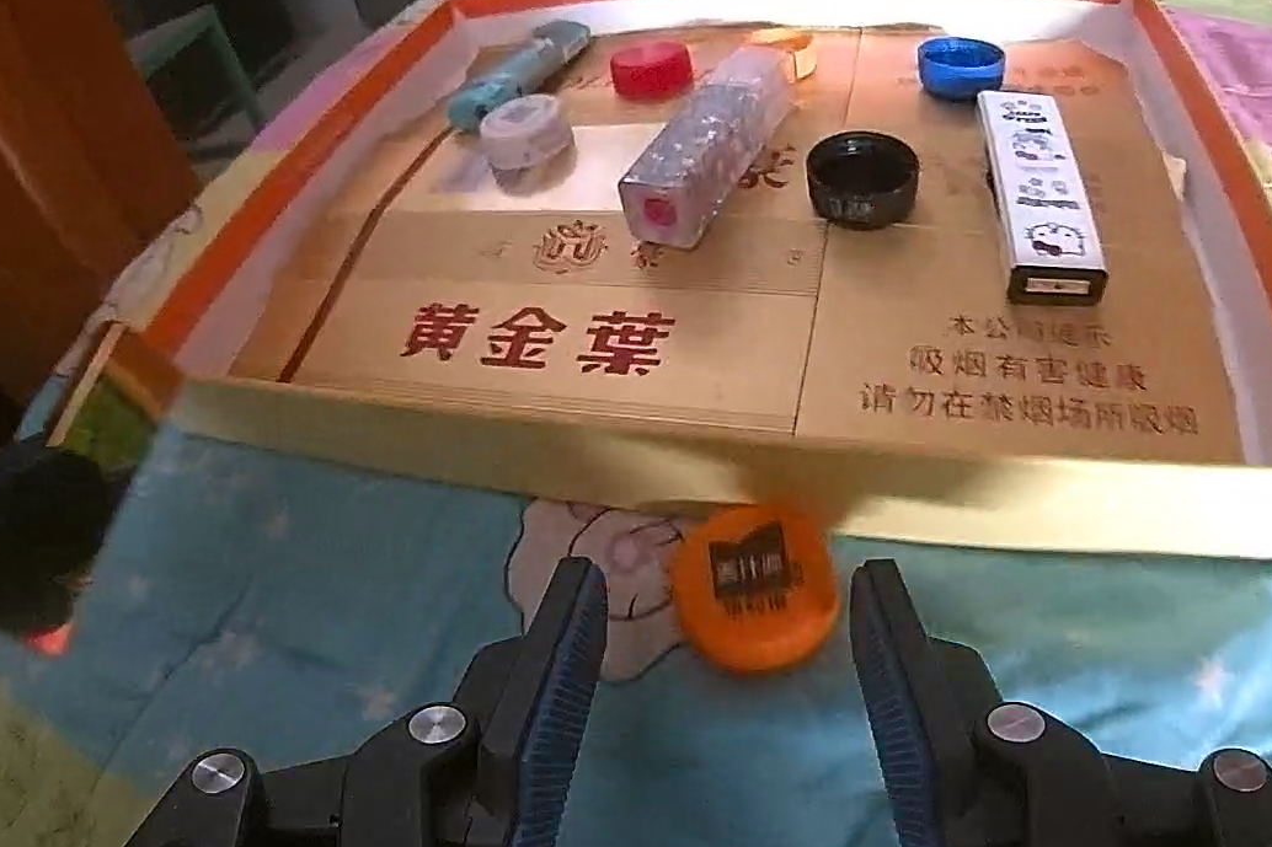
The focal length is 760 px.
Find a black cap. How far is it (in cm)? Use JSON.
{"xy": [864, 177], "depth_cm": 19.7}
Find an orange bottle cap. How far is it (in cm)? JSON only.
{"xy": [751, 586], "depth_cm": 13.0}
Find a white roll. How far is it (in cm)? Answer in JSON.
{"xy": [528, 134], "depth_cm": 22.7}
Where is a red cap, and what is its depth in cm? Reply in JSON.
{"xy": [651, 68], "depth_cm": 25.8}
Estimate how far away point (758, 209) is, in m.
0.205
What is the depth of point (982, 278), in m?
0.182
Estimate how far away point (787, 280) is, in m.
0.189
